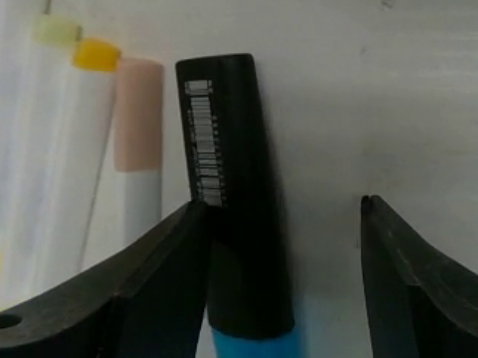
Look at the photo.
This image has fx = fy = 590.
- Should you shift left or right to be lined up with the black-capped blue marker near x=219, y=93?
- Left
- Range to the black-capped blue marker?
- Roughly 0.147 metres
